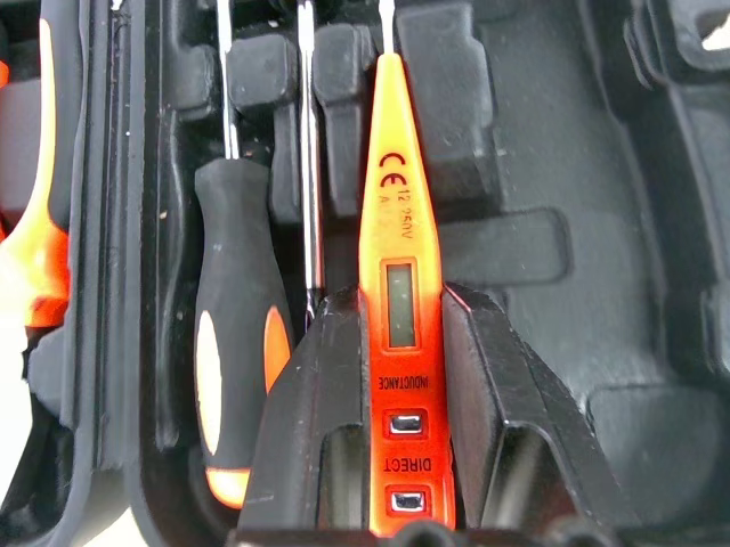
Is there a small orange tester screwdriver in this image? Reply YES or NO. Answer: YES.
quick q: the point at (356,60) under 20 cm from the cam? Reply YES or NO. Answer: YES.
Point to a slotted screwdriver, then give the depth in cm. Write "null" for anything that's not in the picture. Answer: (234,343), 10 cm
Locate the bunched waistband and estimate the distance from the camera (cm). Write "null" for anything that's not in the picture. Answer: null
